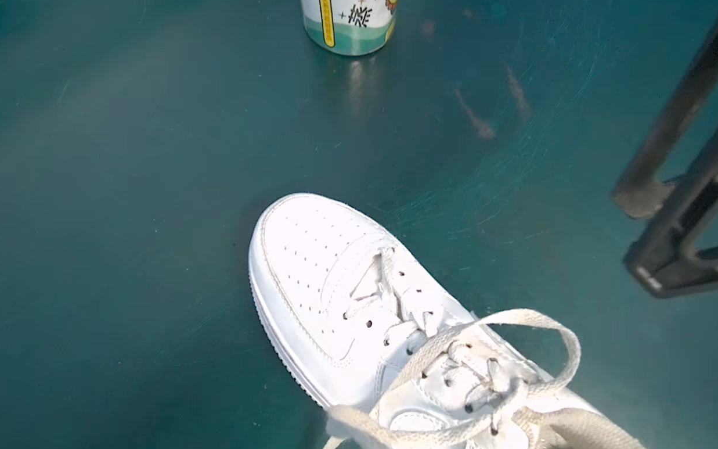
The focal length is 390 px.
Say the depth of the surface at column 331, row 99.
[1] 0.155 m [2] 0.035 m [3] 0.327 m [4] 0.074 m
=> 3
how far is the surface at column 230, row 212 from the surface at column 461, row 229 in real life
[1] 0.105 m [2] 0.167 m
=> 2
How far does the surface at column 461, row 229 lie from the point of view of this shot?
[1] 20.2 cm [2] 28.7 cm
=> 2
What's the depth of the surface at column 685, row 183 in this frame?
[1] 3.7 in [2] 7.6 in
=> 1
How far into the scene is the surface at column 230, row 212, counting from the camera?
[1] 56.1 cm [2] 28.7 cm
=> 2
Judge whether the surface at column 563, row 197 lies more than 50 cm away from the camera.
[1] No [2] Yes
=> 1
